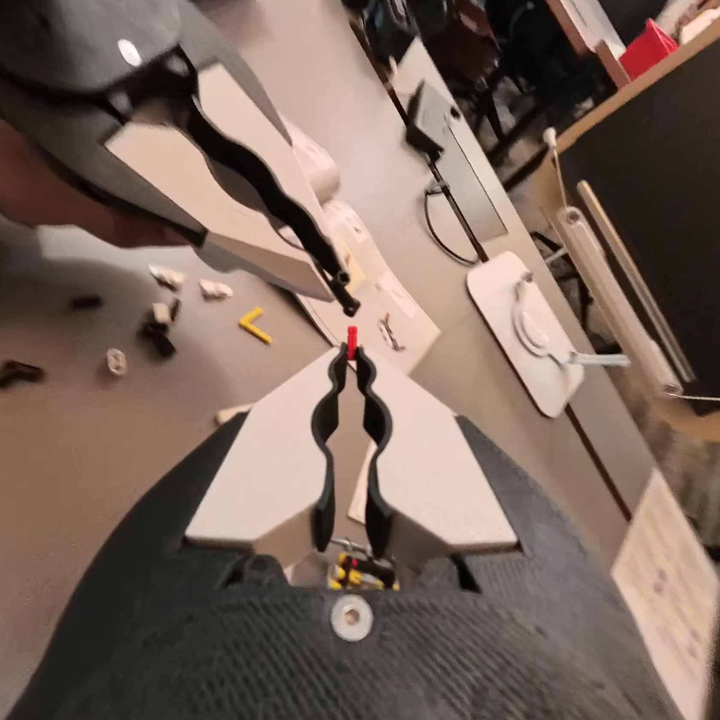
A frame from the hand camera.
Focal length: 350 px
[request] Give the depth of point (688,249) relative to the camera. Give it in centimetres.
[reply] 31.9 cm
[request] how far away is point (194,151) from the camera in this shot
Give it in centimetres.
[reply] 13.8 cm
[request] depth of point (674,626)
Give it in centimetres.
[reply] 45.7 cm
